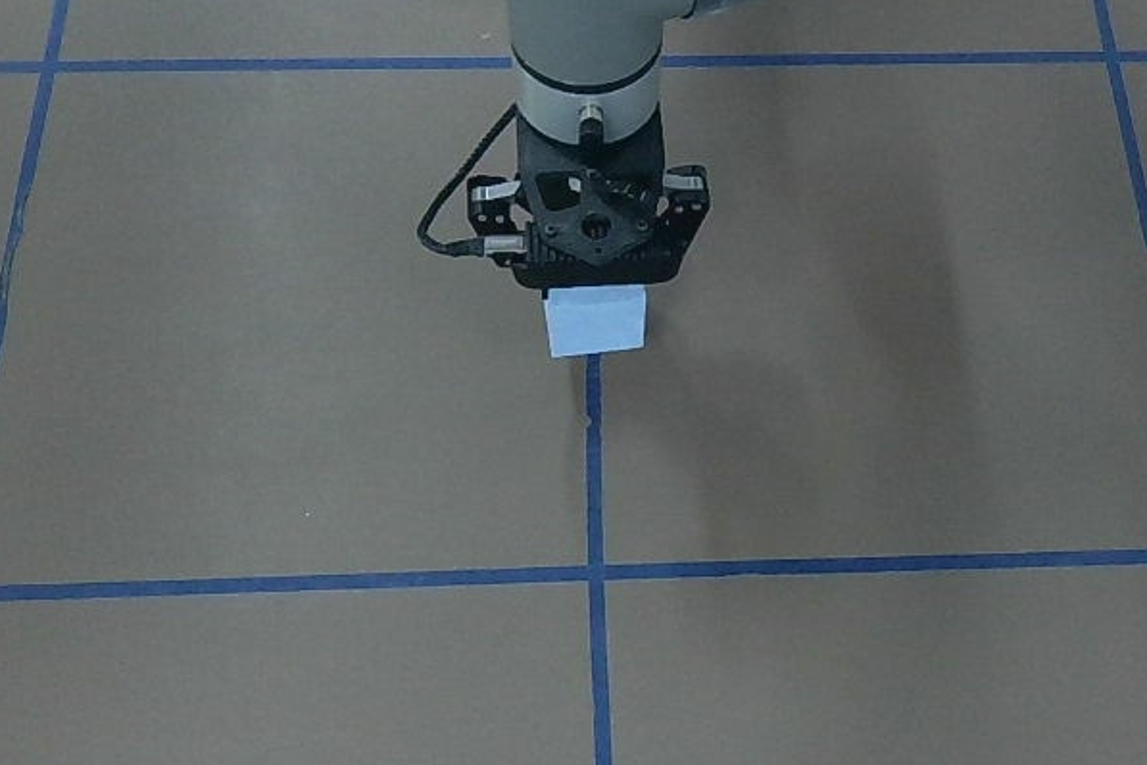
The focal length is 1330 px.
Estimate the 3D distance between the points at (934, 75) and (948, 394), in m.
0.27
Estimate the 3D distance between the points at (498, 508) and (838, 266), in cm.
29.0
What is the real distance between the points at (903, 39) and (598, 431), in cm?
39.8
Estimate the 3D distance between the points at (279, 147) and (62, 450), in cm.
26.1
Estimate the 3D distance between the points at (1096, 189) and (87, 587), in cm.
73.3
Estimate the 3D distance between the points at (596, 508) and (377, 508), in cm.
13.8
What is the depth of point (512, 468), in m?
0.86
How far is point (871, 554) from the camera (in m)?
0.85
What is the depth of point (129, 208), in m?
0.92
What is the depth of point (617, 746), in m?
0.79
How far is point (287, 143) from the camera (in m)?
0.96
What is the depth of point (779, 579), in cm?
83.7
